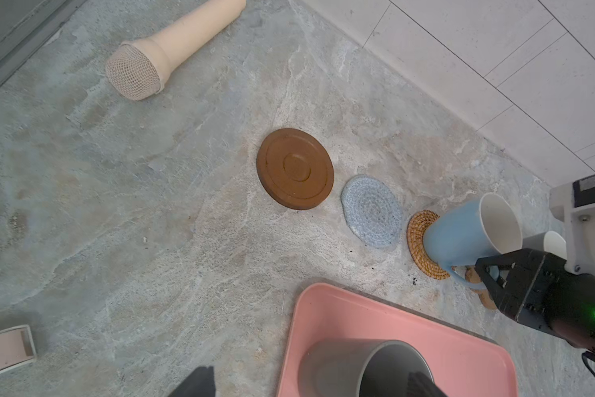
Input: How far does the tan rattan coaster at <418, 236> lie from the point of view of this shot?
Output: Along the camera's viewing axis, the tan rattan coaster at <418, 236> is 42.0 cm out.
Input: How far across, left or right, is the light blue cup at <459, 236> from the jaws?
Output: To line the gripper up with the light blue cup at <459, 236>, it needs to move 19.5 cm to the right.
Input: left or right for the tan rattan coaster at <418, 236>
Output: Relative to my fingers, the tan rattan coaster at <418, 236> is on my right.
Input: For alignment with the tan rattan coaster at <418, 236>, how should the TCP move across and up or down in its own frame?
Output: To center the tan rattan coaster at <418, 236> on the tool axis, the gripper moves 16.4 cm to the right and 12.1 cm down.
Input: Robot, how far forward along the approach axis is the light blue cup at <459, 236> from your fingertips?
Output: Moving straight along its axis, the tool tip reaches the level of the light blue cup at <459, 236> after 24.7 cm.
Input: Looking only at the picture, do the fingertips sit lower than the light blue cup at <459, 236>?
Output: Yes.
